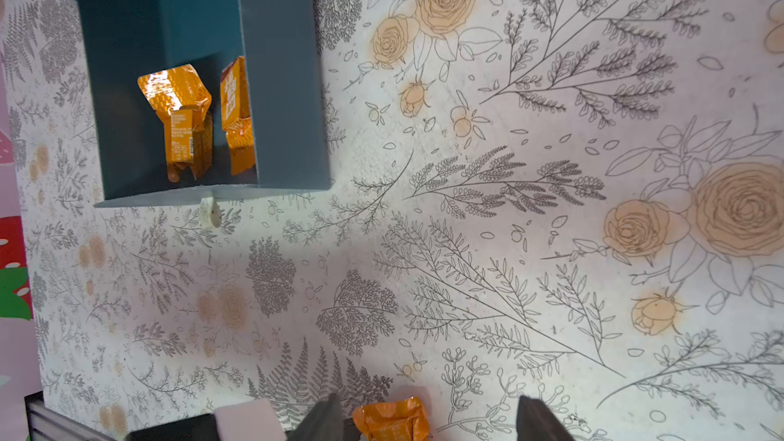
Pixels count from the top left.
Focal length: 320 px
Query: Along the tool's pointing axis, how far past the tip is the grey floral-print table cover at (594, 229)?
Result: The grey floral-print table cover at (594, 229): 8.9 centimeters.
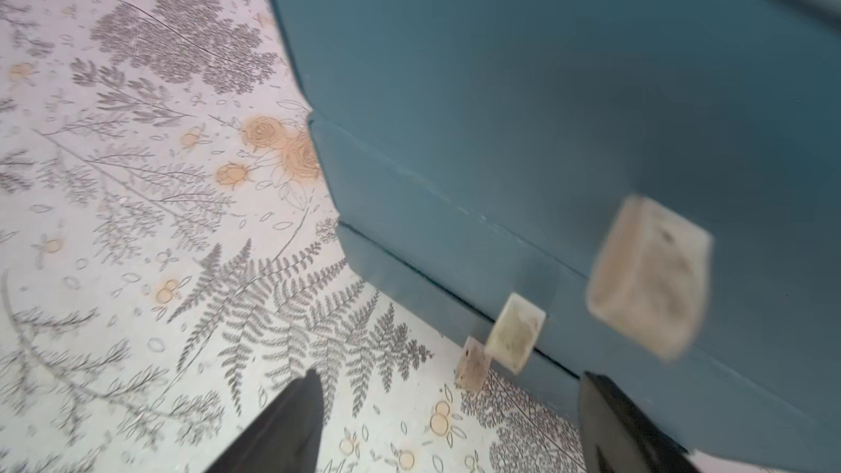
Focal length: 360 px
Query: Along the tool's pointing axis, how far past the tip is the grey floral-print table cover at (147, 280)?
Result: The grey floral-print table cover at (147, 280): 11.7 centimeters.
